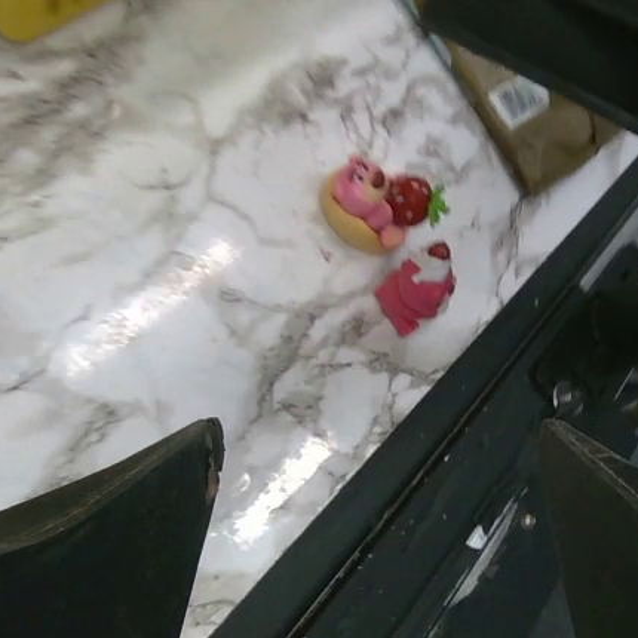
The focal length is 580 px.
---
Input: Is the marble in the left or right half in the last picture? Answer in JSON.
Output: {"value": "left"}
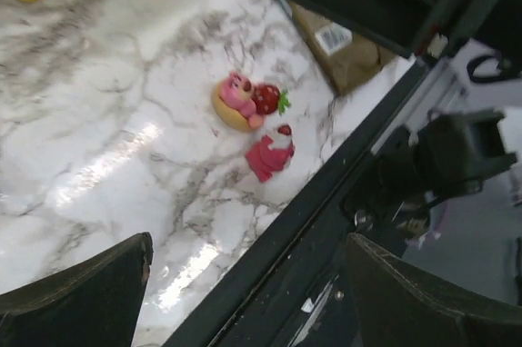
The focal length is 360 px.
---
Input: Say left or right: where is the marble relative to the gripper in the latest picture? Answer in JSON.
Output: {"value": "left"}
